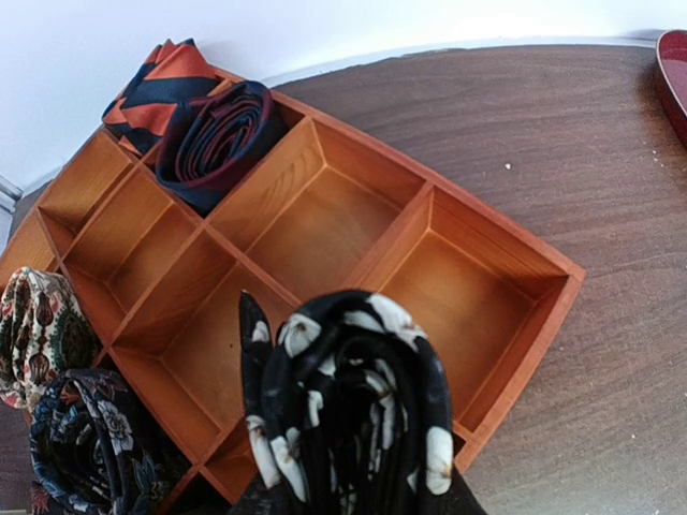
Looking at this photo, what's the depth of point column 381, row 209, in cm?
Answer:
21.9 centimetres
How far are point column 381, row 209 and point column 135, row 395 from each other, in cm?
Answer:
17.6 centimetres
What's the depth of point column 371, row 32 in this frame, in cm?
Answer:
27.7 centimetres
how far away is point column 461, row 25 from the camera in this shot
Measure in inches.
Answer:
10.9 inches
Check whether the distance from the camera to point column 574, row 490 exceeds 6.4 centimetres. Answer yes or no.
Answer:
yes
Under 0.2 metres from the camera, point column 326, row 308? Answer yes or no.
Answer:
yes
